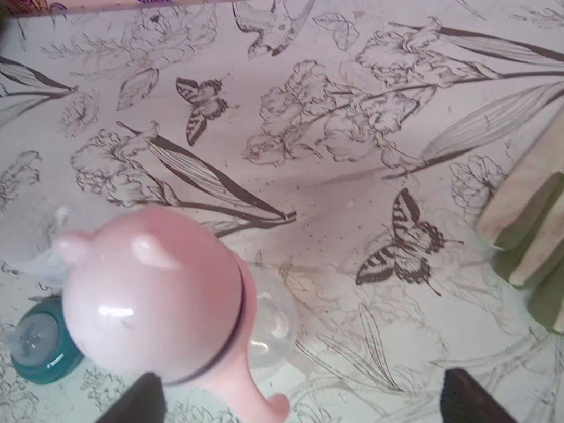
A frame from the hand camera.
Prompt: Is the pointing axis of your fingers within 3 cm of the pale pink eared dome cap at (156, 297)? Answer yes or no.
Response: No

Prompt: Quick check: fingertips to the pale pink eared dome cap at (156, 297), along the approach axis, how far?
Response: Looks like 0.040 m.

